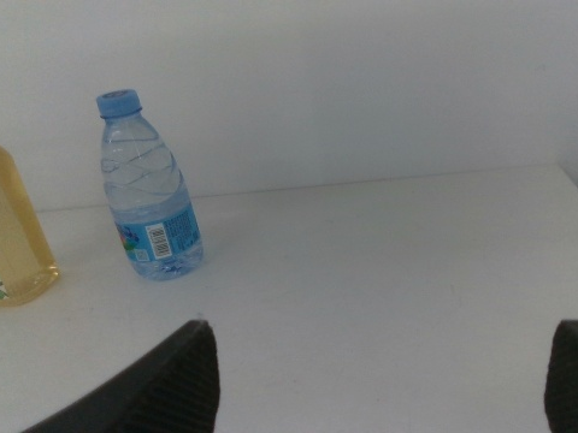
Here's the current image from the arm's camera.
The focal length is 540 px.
In a straight line, how far is the bottle at pixel (146, 191) from the fingertips? Answer in a sentence.
=> The gap between the jaw tips and the bottle at pixel (146, 191) is about 39.1 cm.
